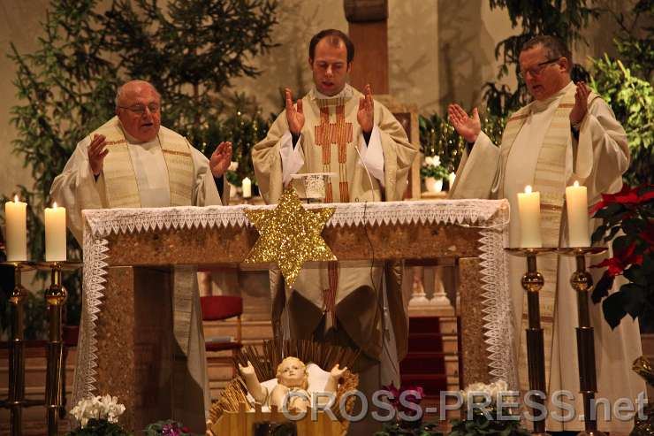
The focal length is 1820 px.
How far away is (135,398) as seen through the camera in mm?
7727

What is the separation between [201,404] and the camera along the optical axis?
8952mm

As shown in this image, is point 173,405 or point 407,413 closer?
point 407,413

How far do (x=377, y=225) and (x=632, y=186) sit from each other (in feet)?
28.5

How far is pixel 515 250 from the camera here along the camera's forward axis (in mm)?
6897

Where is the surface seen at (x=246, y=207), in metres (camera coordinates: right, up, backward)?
(-0.34, 0.04, -7.63)

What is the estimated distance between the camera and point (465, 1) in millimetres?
20099

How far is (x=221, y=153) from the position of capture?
9.18 meters

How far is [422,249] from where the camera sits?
7.52m

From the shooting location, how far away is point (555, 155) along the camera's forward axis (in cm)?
950

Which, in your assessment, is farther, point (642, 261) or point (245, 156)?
point (245, 156)

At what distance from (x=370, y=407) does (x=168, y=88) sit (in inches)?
415

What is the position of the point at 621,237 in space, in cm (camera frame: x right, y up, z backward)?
(117, -8, -719)

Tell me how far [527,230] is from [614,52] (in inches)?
443

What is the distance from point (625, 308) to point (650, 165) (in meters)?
8.93

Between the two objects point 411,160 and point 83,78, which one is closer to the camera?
point 411,160

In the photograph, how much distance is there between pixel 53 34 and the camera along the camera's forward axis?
17.7 metres

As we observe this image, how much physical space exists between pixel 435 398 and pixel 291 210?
19.1 feet

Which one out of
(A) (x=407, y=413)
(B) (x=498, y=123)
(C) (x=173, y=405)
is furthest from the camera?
(B) (x=498, y=123)

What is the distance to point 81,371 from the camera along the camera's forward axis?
7819 mm

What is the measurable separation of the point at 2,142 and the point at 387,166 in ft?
30.4

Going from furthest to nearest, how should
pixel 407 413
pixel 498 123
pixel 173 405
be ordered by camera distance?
pixel 498 123 > pixel 173 405 > pixel 407 413

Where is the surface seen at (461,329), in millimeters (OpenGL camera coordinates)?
(552, -456, -7432)
